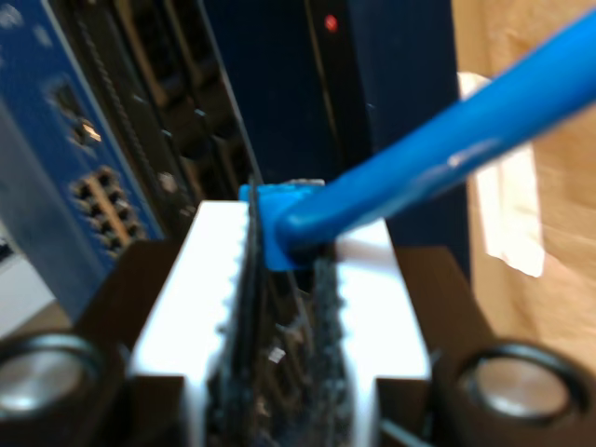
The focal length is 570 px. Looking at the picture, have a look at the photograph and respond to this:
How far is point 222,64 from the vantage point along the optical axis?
366mm

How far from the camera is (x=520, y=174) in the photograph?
39.9cm

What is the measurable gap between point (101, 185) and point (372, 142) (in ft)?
0.838

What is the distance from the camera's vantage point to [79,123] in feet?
1.067

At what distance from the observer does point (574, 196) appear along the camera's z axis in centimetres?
37.8

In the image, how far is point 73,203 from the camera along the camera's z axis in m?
0.346

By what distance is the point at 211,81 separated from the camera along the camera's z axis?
0.368 m

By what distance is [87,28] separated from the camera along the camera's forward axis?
29.5 cm

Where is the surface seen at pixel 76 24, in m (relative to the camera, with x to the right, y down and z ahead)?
(-0.116, -0.100, 0.291)

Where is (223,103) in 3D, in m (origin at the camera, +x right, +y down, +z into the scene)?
(-0.055, -0.079, 0.383)

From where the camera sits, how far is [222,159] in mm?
401

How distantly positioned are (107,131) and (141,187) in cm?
4.6

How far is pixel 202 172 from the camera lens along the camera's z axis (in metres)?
0.392

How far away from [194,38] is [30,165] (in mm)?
124

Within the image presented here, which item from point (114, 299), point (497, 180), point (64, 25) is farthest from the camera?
point (497, 180)

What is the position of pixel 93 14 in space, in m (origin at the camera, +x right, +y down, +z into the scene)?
(-0.109, -0.107, 0.294)

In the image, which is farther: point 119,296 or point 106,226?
point 106,226

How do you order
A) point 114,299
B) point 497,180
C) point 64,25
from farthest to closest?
point 497,180, point 64,25, point 114,299

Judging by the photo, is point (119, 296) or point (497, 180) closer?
point (119, 296)

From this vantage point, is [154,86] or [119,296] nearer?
[119,296]

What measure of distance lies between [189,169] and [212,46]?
0.269ft

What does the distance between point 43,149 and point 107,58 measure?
65mm

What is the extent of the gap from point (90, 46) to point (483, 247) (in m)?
0.325
